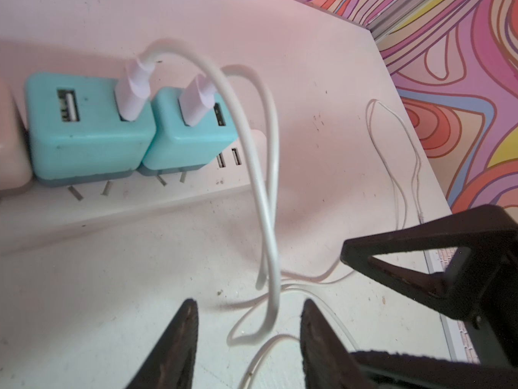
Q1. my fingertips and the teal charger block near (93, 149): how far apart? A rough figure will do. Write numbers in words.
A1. eight centimetres

